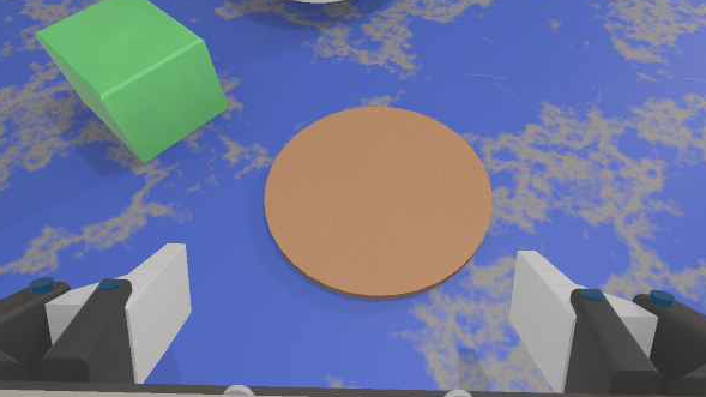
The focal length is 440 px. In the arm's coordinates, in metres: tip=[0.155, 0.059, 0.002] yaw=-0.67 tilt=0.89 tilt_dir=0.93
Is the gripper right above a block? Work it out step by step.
Block: pixel (137, 71)
Going straight down, the gripper lands at: (354, 328)
Error right in the picture ≈ -0.092 m
Error up in the picture ≈ 0.093 m
Picture right, in the arm's axes = (cos(yaw), sin(yaw)) = (cos(-0.67), sin(-0.67)) = (0.784, -0.621)
Picture up, in the arm's axes = (-sin(yaw), cos(yaw)) = (0.621, 0.784)
Move = error right × picture right + error up × picture up = -0.092 × (0.784, -0.621) + 0.093 × (0.621, 0.784) = (-0.014, 0.130) m
New position = tip + move = (0.155, 0.059) + (-0.014, 0.130) = (0.141, 0.189) m
Length of the move = √((-0.014)² + 0.130²) = 0.131 m
Lined up (within 0.02 m)? 0.131 ≥ 0.02, so no
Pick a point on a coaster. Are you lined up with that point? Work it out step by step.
Coaster: pixel (378, 203)
Going straight down, the gripper lands at: (354, 328)
Error right in the picture ≈ 0.010 m
Error up in the picture ≈ 0.052 m
Picture right, in the arm's axes = (cos(yaw), sin(yaw)) = (cos(-0.67), sin(-0.67)) = (0.784, -0.621)
Picture up, in the arm's axes = (-sin(yaw), cos(yaw)) = (0.621, 0.784)
Move = error right × picture right + error up × picture up = 0.010 × (0.784, -0.621) + 0.052 × (0.621, 0.784) = (0.040, 0.035) m
New position = tip + move = (0.155, 0.059) + (0.040, 0.035) = (0.195, 0.094) m
Length of the move = √(0.040² + 0.035²) = 0.053 m
Lined up (within 0.02 m)? 0.053 ≥ 0.02, so no
